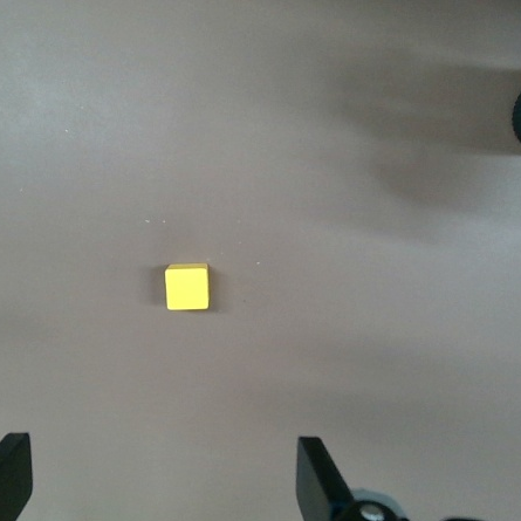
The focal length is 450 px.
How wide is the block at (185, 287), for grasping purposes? approx. 5.5 centimeters
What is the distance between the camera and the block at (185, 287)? approx. 54.3 centimeters
